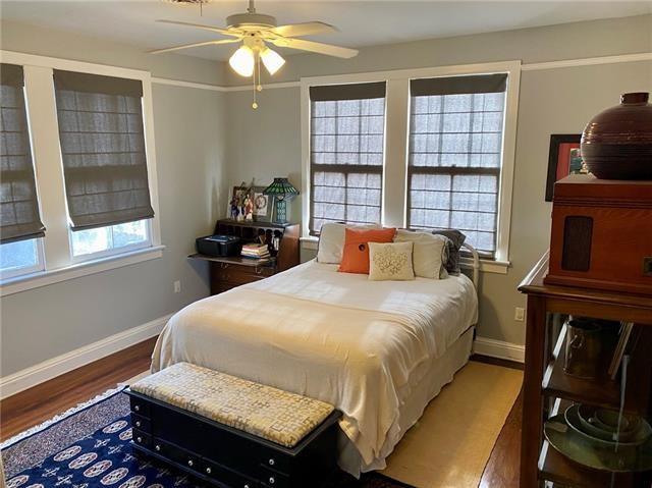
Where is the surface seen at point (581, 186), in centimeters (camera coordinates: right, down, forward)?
(59, -13, 115)

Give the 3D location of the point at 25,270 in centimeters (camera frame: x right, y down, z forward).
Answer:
(-214, 19, 352)

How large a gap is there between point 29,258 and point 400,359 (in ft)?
9.04

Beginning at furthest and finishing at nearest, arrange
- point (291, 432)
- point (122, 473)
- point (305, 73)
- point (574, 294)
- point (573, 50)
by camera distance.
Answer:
point (305, 73) → point (573, 50) → point (122, 473) → point (291, 432) → point (574, 294)

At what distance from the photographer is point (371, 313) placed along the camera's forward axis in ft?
9.57

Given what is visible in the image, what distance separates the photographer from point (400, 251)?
148 inches

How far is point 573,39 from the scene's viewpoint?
136 inches

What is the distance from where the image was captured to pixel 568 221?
117 centimetres

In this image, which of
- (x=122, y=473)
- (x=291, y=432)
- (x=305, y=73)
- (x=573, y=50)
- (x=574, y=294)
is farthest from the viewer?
(x=305, y=73)

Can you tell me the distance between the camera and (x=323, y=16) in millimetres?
3240

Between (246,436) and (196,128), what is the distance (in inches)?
131

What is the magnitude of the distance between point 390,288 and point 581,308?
229 cm

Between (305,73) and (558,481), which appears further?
(305,73)

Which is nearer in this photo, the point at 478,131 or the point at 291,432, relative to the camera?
the point at 291,432

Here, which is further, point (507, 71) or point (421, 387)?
point (507, 71)

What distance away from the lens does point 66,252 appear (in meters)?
3.77

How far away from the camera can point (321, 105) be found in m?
4.54

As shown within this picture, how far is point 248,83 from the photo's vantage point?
4.94 m

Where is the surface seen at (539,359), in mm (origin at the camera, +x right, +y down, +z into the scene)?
(530, 286, 1223)

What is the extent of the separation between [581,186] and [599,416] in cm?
65

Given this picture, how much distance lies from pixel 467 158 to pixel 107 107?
291 centimetres

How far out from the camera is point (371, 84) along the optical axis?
4.25 metres

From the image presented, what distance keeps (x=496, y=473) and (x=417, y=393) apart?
0.59 m
